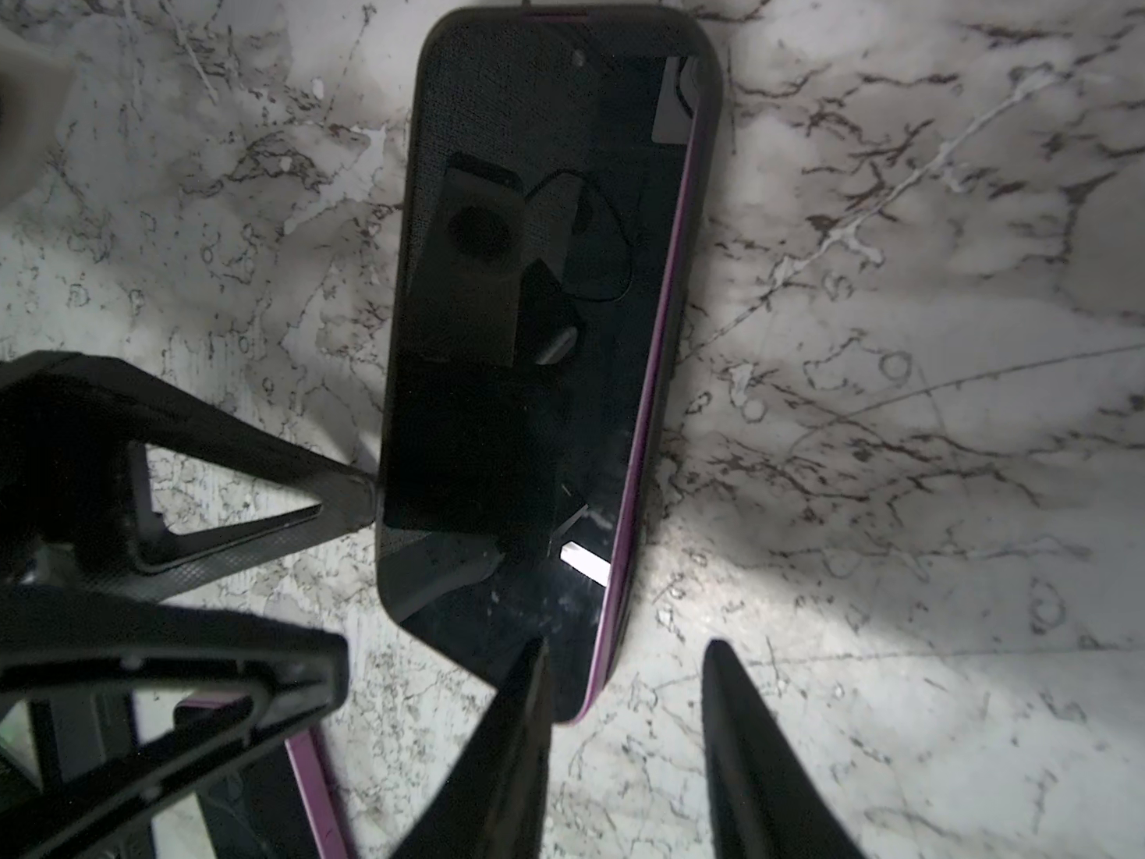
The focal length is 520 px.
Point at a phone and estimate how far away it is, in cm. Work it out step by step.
Position in the image: (564, 115)
Edges: (464, 666), (584, 8)
Apparent size = sqrt((584 - 464)**2 + (666 - 8)**2) = 669 px
Real size ~ 15.7 cm
Depth = focal length * real size / apparent size = 520 * 15.7 / 669 = 12.2 cm
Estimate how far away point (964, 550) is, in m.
0.103
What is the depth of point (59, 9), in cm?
18.8
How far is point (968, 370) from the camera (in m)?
0.099
